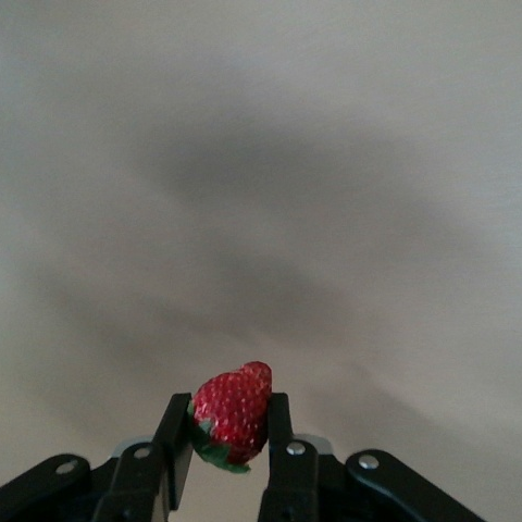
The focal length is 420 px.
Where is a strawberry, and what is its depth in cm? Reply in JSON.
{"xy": [228, 405], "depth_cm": 13.2}
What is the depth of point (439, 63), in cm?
17.7
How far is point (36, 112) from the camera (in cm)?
26.6
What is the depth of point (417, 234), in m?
0.191
